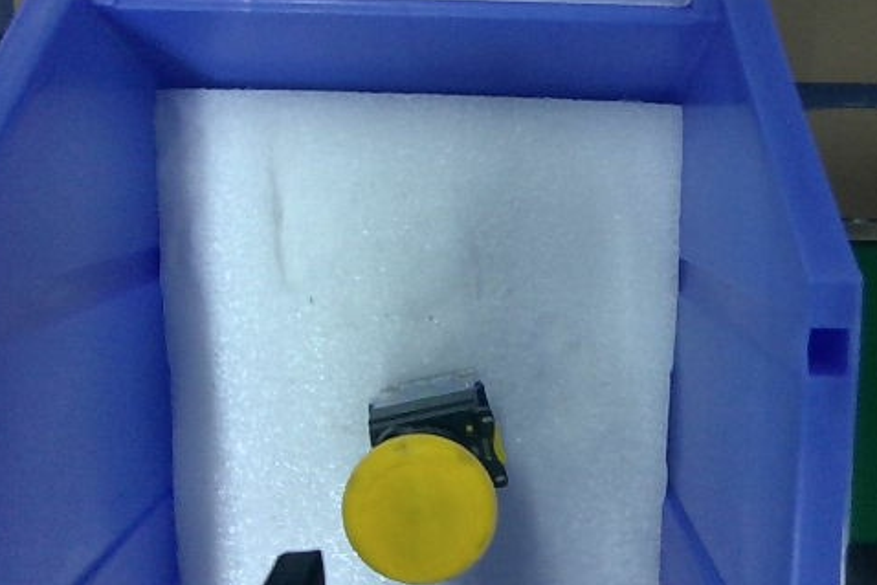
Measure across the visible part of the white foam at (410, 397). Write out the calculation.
Actual size ≈ 16.4 cm
Edge pixels: (175, 397), (666, 397)
Size in the image = 666 - 175 = 491 px
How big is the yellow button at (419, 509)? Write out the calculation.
Actual size ≈ 3.8 cm
Edge pixels: (366, 456), (474, 564)
Size in the image = sqrt((474 - 366)^2 + (564 - 456)^2) = 153 px
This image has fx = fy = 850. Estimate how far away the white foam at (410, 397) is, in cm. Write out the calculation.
Distance from the camera = focal length * actual size / size in the image = 850 * 16.4 / 491 = 28.4 cm
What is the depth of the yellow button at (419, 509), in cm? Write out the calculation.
Distance from the camera = focal length * actual size / size in the image = 850 * 3.8 / 153 = 21.1 cm
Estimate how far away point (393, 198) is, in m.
0.278
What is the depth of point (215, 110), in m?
0.273
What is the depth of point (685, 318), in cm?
27.4
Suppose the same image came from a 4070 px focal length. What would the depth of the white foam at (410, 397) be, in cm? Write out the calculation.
Distance from the camera = focal length * actual size / size in the image = 4070 * 16.4 / 491 = 135.9 cm
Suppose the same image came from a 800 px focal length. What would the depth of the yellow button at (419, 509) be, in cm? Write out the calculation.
Distance from the camera = focal length * actual size / size in the image = 800 * 3.8 / 153 = 19.9 cm
